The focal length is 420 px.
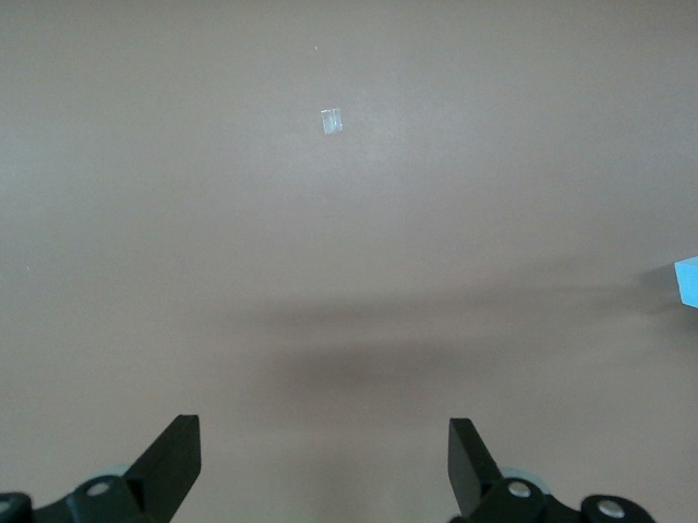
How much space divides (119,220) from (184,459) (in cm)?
52.3

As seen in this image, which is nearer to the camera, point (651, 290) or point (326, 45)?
point (326, 45)

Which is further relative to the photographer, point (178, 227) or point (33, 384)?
point (33, 384)

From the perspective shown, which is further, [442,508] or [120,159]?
[442,508]

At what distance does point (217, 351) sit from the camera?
59.8 cm

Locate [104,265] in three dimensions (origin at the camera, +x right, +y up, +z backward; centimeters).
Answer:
(-34.5, 0.1, -58.4)

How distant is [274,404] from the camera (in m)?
0.608

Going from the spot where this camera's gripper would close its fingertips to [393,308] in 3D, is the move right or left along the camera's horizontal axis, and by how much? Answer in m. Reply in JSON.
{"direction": "right", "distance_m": 0.066}

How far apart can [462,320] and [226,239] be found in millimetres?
341

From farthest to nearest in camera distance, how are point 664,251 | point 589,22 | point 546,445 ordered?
point 546,445, point 664,251, point 589,22

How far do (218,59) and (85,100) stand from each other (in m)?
0.185

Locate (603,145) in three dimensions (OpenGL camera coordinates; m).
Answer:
(0.321, 0.154, -0.536)

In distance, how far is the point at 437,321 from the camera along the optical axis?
580 millimetres

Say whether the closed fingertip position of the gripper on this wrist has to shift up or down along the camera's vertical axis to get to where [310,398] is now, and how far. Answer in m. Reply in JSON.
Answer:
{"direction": "down", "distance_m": 0.127}

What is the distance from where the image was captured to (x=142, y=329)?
23.50 inches

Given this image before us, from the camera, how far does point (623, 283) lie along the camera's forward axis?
564mm

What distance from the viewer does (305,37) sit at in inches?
20.70

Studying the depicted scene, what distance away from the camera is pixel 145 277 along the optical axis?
0.584m

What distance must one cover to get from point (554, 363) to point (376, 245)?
0.297m

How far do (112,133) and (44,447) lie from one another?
479mm

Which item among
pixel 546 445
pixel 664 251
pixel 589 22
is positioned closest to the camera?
pixel 589 22

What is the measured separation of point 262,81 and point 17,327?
0.494 m

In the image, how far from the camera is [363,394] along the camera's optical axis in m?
0.601

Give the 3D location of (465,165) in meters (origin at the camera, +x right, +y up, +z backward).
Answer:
(0.146, 0.131, -0.545)

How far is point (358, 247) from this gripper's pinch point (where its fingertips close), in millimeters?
413

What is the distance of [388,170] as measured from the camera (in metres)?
0.550

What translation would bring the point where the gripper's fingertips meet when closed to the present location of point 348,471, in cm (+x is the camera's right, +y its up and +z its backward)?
(0.4, -24.1, -45.7)
